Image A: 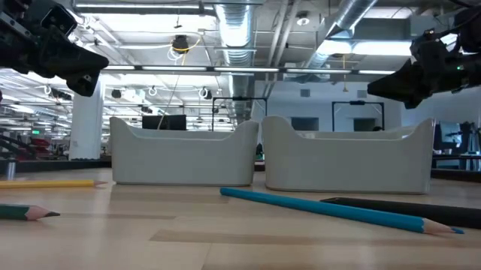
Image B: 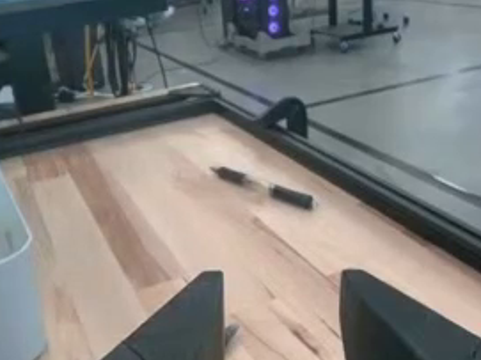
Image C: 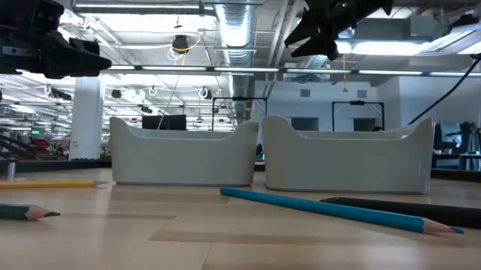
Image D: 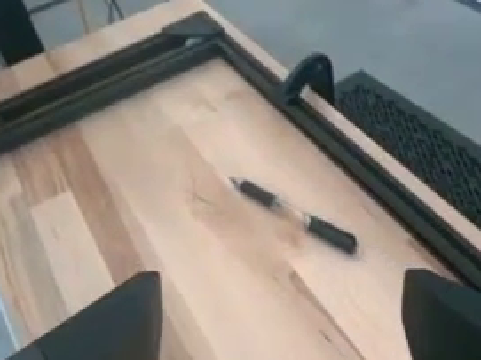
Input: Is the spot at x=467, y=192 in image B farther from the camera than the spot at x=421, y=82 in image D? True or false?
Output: true
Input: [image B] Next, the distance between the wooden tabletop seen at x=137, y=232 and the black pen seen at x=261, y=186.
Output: roughly 0.5 feet
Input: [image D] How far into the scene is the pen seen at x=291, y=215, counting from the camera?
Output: roughly 1.7 feet
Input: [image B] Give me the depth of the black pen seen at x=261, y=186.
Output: roughly 1.9 feet
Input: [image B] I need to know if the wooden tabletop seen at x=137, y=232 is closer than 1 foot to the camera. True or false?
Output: false
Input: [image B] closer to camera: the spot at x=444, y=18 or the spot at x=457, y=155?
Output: the spot at x=457, y=155
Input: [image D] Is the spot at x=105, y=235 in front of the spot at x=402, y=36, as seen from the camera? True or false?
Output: true
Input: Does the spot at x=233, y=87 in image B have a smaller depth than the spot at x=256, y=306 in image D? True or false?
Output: false
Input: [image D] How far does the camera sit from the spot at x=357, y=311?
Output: roughly 1.4 feet
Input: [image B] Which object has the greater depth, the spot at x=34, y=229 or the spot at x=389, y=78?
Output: the spot at x=389, y=78
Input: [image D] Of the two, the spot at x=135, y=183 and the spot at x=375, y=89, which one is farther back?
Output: the spot at x=375, y=89
